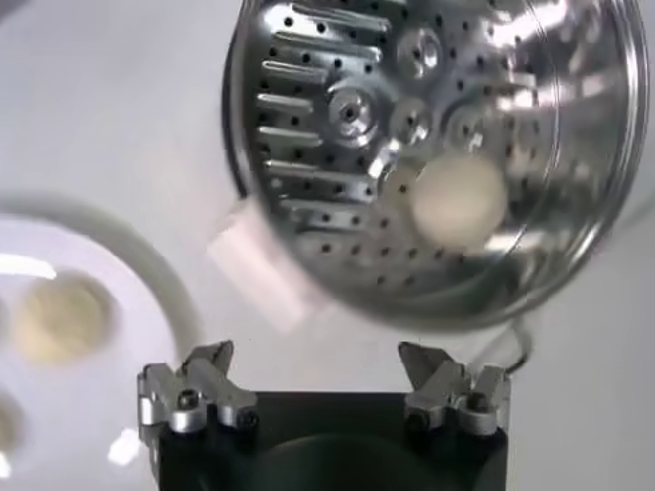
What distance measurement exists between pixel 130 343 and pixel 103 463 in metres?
0.13

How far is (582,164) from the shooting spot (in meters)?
0.36

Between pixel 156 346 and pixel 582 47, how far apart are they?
17.90 inches

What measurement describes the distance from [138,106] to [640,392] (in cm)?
75.1

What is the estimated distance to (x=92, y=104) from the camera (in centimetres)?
41.2

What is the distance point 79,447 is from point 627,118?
559 mm

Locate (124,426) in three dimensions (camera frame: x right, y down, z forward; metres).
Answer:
(-0.209, 0.186, 0.437)

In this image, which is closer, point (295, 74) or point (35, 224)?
point (295, 74)

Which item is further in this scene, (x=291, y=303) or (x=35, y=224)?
(x=35, y=224)

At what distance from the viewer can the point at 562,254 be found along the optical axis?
0.33 meters

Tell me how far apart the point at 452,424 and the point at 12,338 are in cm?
42.6

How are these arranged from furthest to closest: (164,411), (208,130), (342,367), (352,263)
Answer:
(342,367), (208,130), (352,263), (164,411)

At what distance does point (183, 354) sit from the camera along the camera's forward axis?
456 millimetres

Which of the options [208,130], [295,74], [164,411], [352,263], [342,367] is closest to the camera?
[164,411]

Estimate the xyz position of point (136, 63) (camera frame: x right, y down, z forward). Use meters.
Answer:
(-0.187, -0.178, 0.421)

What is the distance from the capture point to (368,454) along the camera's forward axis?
0.13 m

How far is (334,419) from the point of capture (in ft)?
0.48

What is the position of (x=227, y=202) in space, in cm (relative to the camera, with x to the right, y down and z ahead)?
(-10.6, -4.5, 45.8)

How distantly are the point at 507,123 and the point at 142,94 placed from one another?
0.34 metres

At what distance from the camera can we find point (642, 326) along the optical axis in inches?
25.14

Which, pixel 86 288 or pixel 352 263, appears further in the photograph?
pixel 86 288

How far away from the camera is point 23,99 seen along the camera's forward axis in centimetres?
39.2

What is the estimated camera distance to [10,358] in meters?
0.40
